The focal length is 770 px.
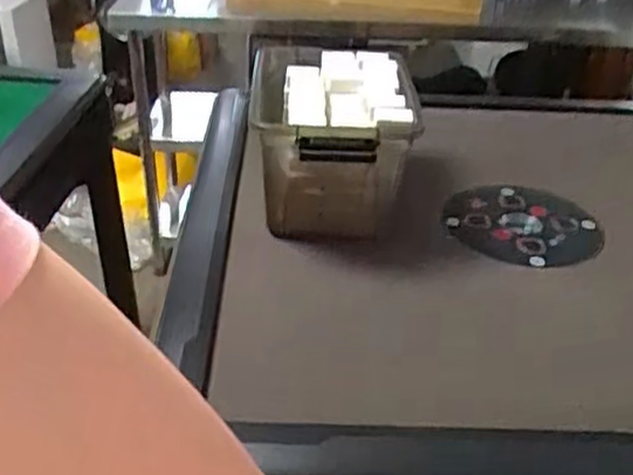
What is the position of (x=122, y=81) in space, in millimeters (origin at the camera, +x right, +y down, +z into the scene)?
(-629, -506, 2490)

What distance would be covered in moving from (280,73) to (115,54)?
157.9 cm

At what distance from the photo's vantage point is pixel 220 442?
236mm

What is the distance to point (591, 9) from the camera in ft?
7.076

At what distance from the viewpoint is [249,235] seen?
42.61 inches

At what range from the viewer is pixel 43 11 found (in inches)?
100.20

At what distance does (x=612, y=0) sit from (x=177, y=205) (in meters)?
1.311

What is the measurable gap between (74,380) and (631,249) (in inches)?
37.79

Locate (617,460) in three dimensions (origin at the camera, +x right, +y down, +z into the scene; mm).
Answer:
(282, 209, 717)

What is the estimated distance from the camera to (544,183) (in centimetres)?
137.7

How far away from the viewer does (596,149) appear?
1.344 metres

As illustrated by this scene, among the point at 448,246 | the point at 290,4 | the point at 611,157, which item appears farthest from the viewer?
the point at 290,4

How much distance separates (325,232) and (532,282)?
11.20 inches

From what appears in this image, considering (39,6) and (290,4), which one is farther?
(39,6)

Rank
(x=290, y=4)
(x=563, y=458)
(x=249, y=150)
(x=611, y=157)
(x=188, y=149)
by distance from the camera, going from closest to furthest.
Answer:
(x=563, y=458), (x=249, y=150), (x=611, y=157), (x=290, y=4), (x=188, y=149)

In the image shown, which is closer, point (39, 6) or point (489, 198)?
point (489, 198)

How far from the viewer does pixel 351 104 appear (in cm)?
102.0

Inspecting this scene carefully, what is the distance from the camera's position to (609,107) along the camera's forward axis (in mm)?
1412

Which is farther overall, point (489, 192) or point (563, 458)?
point (489, 192)

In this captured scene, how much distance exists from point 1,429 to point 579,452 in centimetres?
64.6

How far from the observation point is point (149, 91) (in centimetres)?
193.4

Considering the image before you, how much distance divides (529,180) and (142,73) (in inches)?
41.77

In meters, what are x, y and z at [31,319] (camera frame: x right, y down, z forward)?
(-0.071, 0.021, 0.190)
